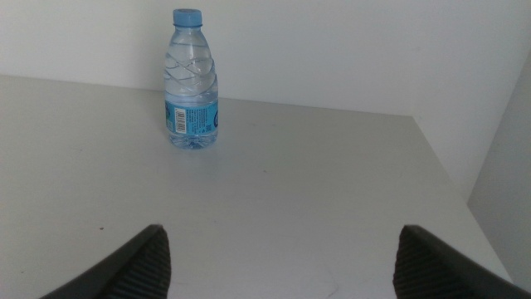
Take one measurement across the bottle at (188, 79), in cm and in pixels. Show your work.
True size ≈ 6.3 cm
Edges: (164, 80), (216, 78)
Size in pixels = √((216 - 164)² + (80 - 78)²) = 52 px
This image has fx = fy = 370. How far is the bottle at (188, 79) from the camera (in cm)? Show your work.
Depth = focal length · true size / size in pixels = 370 · 6.3 / 52 = 44.8 cm
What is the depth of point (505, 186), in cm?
62.6
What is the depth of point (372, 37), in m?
0.587
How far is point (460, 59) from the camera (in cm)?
59.6
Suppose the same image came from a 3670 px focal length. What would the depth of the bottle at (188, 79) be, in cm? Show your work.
Depth = focal length · true size / size in pixels = 3670 · 6.3 / 52 = 444.6 cm
